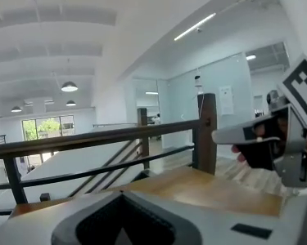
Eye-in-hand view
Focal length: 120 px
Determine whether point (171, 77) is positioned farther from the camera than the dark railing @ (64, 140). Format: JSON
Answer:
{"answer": true}
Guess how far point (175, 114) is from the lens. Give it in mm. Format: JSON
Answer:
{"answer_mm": 4448}
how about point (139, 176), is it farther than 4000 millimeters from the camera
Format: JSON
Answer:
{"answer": false}
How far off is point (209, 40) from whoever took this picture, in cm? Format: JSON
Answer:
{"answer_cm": 296.5}
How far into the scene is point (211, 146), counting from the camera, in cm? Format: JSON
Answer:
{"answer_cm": 135.4}
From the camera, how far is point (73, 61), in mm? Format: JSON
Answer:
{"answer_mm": 3931}
